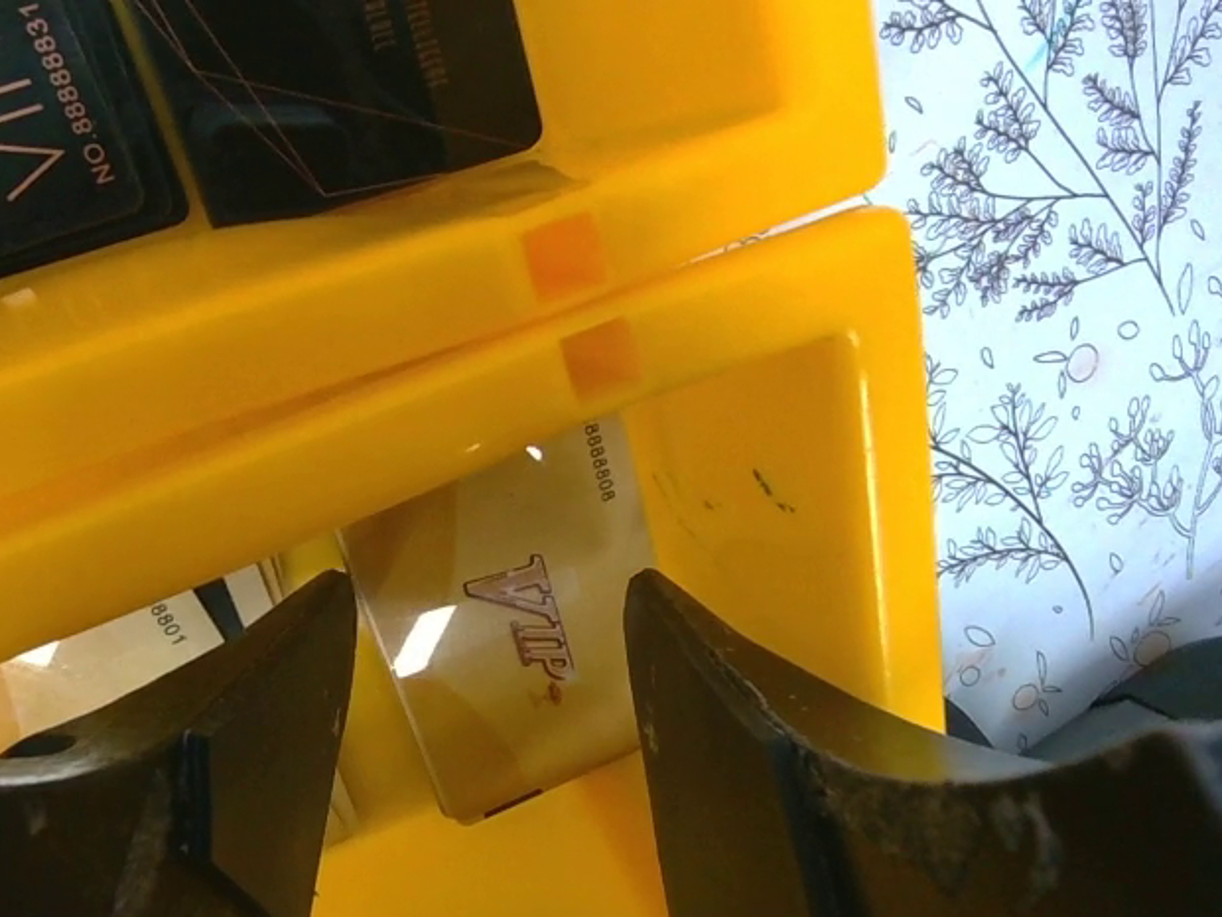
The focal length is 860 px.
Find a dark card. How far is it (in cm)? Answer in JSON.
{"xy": [341, 97], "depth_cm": 12.7}
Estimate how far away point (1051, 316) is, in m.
0.19
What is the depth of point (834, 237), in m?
0.08
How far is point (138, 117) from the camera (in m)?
0.12
